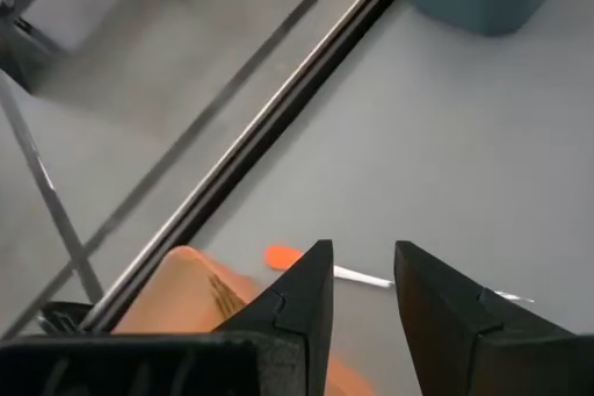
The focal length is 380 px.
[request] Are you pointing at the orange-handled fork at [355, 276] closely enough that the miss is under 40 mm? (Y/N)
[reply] N.
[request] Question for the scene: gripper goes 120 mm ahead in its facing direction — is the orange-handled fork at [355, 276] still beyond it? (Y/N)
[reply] Y.
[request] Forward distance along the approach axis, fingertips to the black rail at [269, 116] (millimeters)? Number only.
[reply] 263
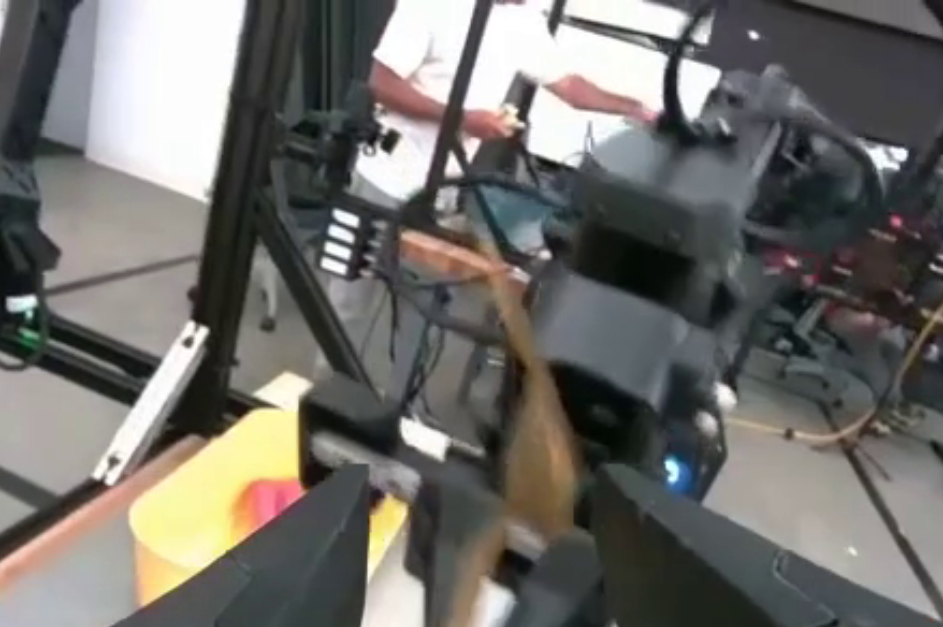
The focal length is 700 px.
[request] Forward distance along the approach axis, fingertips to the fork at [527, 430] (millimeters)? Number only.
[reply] 107
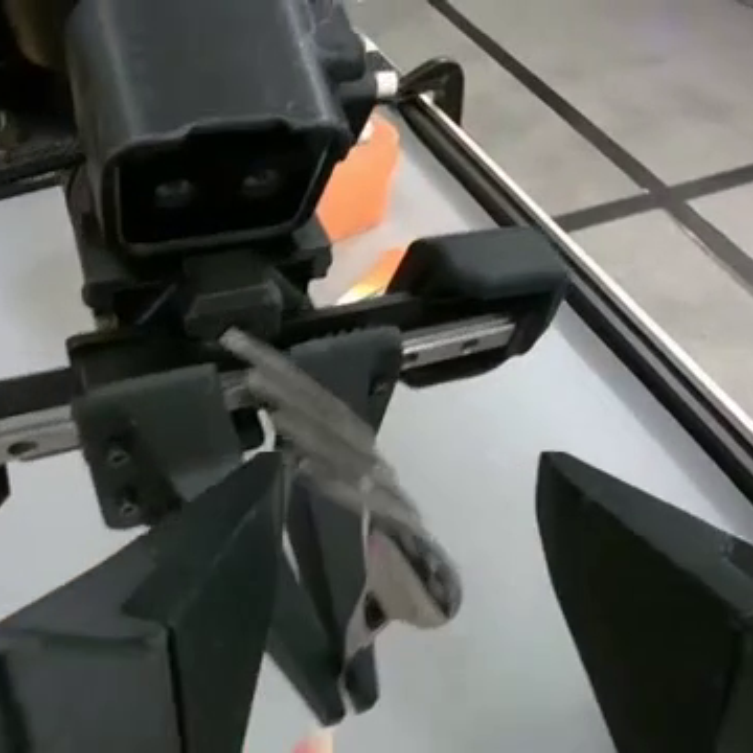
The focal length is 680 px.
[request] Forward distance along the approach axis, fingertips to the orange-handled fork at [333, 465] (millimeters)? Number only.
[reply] 40
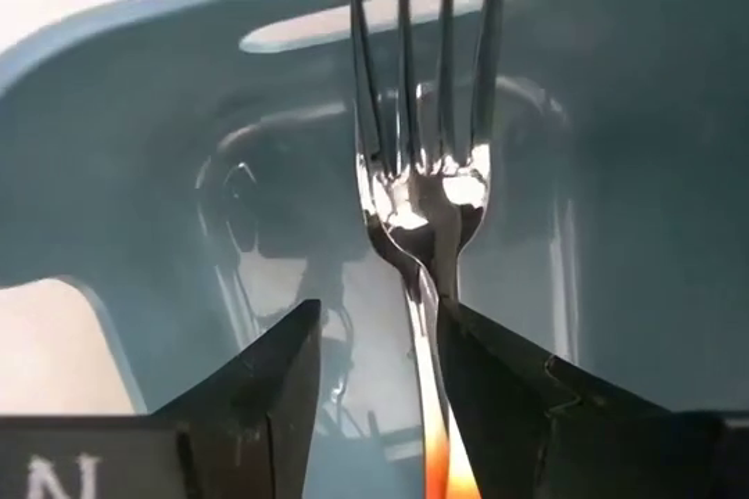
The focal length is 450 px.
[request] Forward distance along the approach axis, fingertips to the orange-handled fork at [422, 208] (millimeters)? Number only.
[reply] 33
